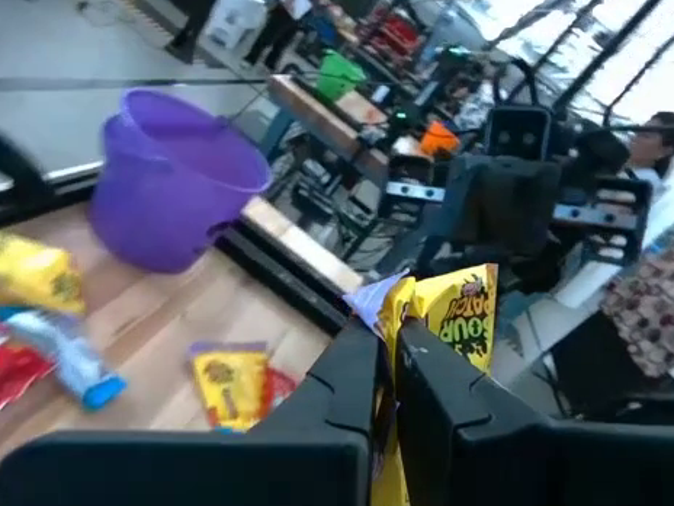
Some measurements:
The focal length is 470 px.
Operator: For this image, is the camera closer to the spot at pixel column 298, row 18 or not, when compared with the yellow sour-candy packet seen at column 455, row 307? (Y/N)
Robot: N
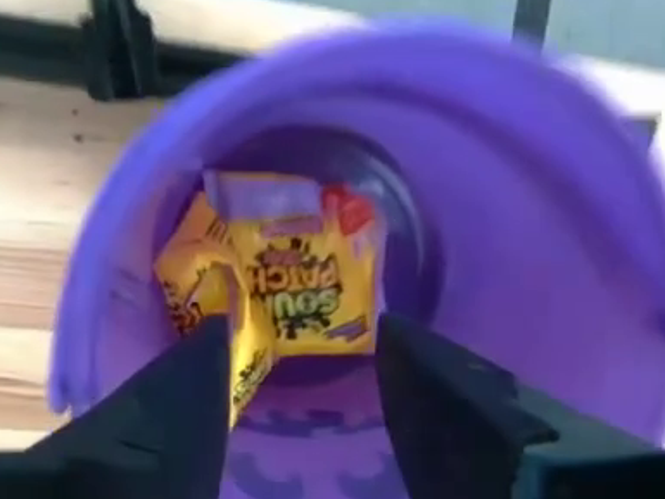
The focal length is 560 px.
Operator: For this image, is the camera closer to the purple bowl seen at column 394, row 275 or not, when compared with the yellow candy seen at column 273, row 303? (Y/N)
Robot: N
